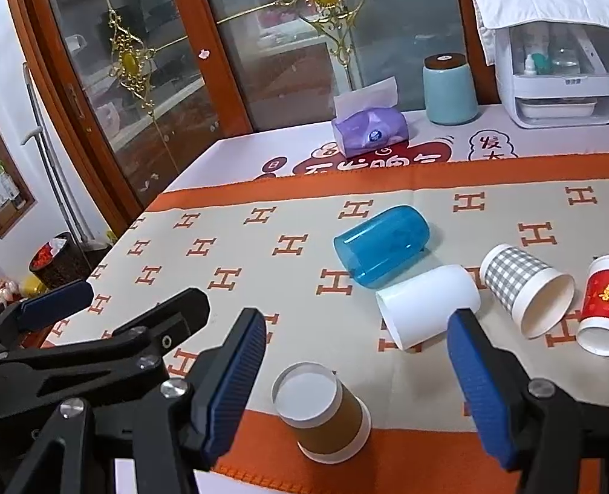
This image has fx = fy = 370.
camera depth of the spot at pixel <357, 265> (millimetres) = 419
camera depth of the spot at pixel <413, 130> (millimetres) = 716
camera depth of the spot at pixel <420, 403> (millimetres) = 305
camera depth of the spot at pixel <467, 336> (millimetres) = 97
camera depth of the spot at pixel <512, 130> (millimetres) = 607
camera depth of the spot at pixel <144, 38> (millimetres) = 939
